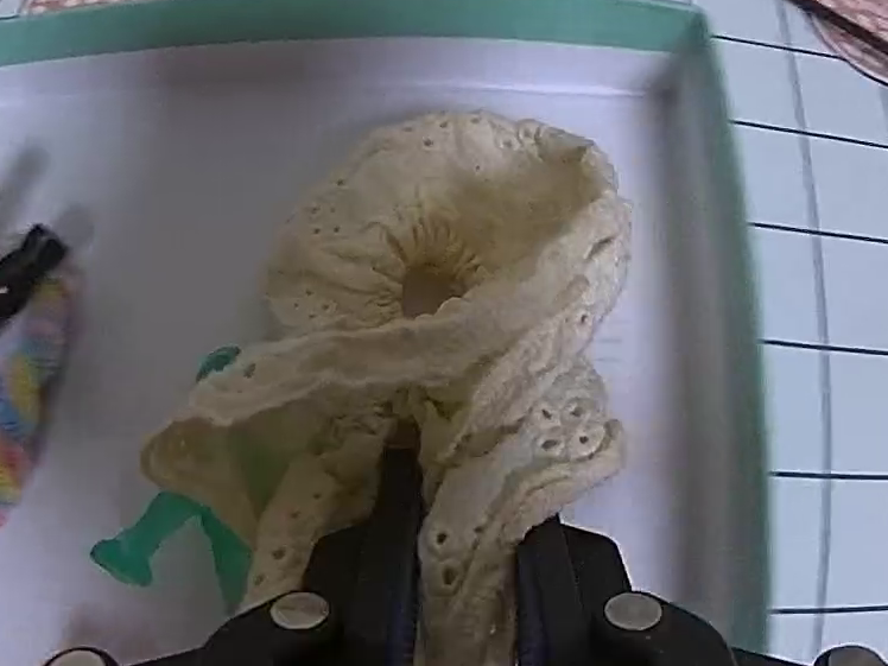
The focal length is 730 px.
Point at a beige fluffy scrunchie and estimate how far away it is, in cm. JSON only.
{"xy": [490, 217], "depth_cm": 12.4}
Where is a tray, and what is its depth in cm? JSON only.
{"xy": [160, 132], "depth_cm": 17.7}
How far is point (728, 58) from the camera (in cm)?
18.3
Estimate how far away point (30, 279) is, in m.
0.14
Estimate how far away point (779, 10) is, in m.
0.19
